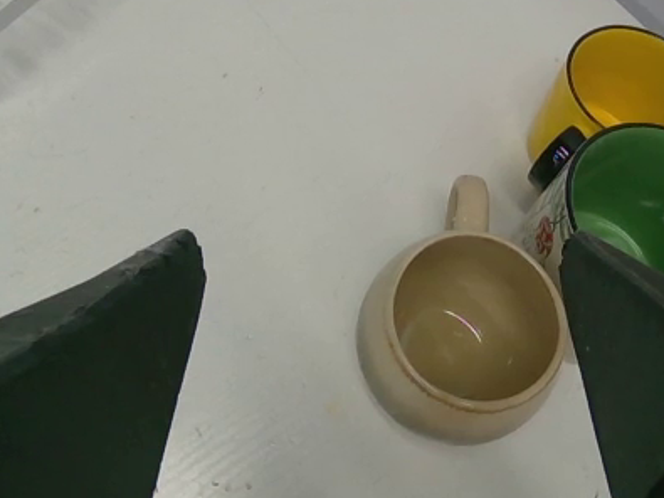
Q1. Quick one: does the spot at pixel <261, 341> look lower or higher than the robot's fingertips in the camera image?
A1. lower

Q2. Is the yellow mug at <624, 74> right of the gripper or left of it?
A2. right

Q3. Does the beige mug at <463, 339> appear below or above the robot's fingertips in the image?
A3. below

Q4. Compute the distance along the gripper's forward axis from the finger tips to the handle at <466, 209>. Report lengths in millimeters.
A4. 121 millimeters

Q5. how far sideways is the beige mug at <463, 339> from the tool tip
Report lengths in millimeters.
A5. 43 millimeters to the right

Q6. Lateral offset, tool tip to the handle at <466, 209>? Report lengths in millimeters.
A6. 42 millimeters to the right

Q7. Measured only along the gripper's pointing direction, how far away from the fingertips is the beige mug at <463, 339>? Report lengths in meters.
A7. 0.080 meters

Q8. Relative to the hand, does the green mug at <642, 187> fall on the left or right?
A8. right

